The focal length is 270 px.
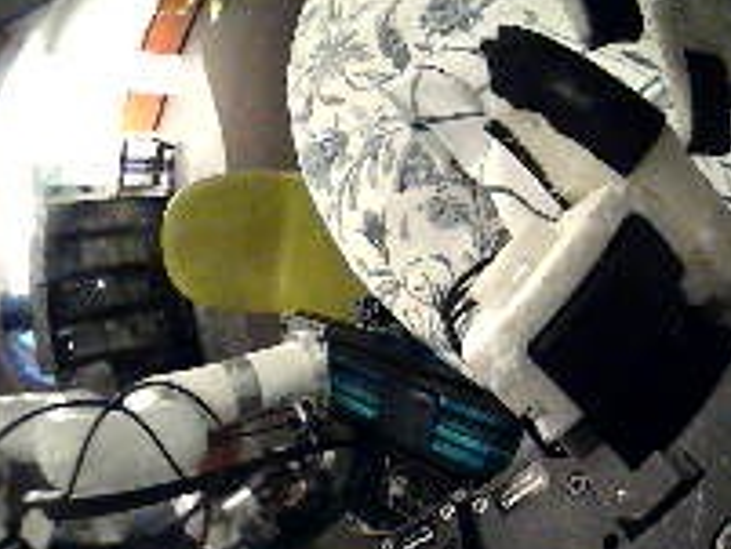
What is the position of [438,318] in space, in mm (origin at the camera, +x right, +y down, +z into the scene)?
(72, 41, 265)

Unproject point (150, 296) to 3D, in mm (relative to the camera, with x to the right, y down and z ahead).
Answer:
(-2657, 163, 2902)

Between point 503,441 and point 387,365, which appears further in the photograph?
point 387,365

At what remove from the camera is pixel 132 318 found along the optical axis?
2.67 m

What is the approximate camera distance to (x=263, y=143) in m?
1.90

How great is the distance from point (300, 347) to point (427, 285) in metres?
0.30

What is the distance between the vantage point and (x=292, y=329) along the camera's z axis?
0.52 metres

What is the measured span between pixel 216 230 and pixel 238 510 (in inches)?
29.42

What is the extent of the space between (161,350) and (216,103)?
9.510 ft

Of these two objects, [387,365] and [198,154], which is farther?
[198,154]

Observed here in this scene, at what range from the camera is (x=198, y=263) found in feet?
2.56

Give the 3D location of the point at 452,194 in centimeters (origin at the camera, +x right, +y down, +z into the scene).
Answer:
(8.0, -7.6, 25.1)

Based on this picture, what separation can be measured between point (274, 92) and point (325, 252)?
1.56 m

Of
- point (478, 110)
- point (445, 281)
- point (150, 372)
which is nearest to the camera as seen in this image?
point (478, 110)

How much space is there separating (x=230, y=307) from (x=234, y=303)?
0.02m

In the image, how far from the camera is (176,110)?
3512 millimetres

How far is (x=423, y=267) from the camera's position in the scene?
0.897 ft

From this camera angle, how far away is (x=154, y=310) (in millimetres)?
2903

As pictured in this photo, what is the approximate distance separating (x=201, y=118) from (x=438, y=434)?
370.5 cm

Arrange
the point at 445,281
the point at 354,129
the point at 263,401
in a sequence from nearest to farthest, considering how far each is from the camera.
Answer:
the point at 445,281
the point at 354,129
the point at 263,401

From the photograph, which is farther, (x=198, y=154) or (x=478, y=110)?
(x=198, y=154)

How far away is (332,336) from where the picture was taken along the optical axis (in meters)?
0.44

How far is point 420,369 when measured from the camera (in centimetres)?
34.7
